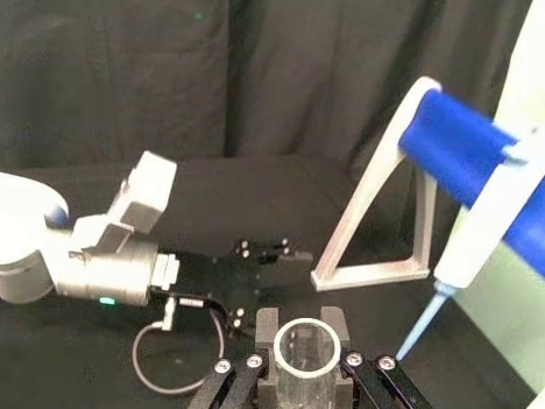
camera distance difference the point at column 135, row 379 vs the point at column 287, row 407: 29 centimetres.
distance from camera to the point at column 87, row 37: 66 centimetres.
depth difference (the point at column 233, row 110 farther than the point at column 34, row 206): 41 centimetres.
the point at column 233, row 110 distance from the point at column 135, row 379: 49 centimetres.
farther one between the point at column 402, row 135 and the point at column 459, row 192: The point at column 402, row 135.
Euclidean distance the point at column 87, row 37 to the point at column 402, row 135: 48 centimetres.
